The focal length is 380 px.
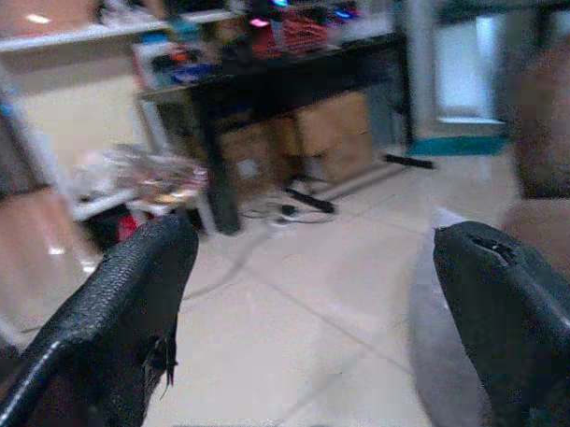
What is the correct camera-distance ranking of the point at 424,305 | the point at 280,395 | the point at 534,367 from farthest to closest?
the point at 280,395
the point at 424,305
the point at 534,367

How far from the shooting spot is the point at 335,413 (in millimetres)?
857

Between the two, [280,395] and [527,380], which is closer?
[527,380]

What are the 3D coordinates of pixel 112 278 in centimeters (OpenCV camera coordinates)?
(-3.0, 1.1, 6.7)

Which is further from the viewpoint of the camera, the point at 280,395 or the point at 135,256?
the point at 280,395

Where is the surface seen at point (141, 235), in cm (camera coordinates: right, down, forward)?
(-3.3, 0.5, 8.9)

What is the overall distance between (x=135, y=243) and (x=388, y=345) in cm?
101.8

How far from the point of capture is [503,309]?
0.244 feet

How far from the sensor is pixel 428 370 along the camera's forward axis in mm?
712

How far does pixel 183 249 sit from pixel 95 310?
3.1 cm

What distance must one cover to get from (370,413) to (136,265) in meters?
0.907

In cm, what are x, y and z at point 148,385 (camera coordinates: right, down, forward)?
(-2.5, 3.2, 7.1)

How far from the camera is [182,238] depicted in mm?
96

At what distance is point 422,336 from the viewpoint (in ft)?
2.310

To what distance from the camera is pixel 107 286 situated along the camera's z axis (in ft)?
0.217

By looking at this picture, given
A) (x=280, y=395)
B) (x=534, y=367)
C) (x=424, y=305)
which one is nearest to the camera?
(x=534, y=367)

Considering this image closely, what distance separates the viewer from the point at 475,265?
79 millimetres

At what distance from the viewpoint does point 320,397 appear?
89.9 centimetres

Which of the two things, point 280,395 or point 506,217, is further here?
point 280,395

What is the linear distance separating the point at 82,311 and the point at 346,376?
0.972 meters

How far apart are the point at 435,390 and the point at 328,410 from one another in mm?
267

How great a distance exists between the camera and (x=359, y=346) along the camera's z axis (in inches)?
39.80
